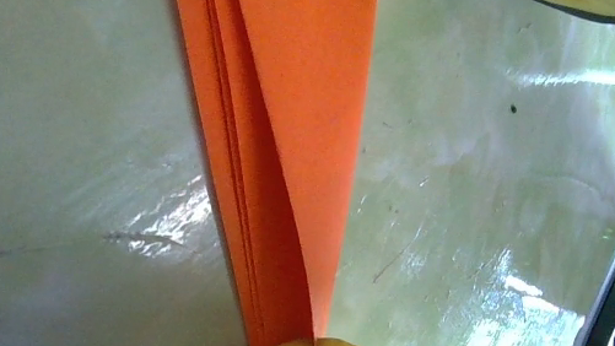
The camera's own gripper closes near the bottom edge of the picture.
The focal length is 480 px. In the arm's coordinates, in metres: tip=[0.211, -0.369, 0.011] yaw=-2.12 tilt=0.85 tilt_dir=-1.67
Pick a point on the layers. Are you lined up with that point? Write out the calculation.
Layers: pixel (291, 136)
Going straight down, the gripper lands at: (315, 335)
Gap right in the picture ≈ -0.008 m
Gap up in the picture ≈ 0.040 m
Picture right, in the arm's axes = (cos(yaw), sin(yaw)) = (cos(-2.12), sin(-2.12)) = (-0.522, -0.853)
Picture up, in the arm's axes = (-sin(yaw), cos(yaw)) = (0.853, -0.522)
Move = gap right × picture right + gap up × picture up = -0.008 × (-0.522, -0.853) + 0.040 × (0.853, -0.522) = (0.038, -0.014) m
New position = tip + move = (0.211, -0.369) + (0.038, -0.014) = (0.249, -0.383) m
Distance to move = √(0.038² + (-0.014)²) = 0.040 m
Lined up (within 0.02 m)? 0.040 ≥ 0.02, so no
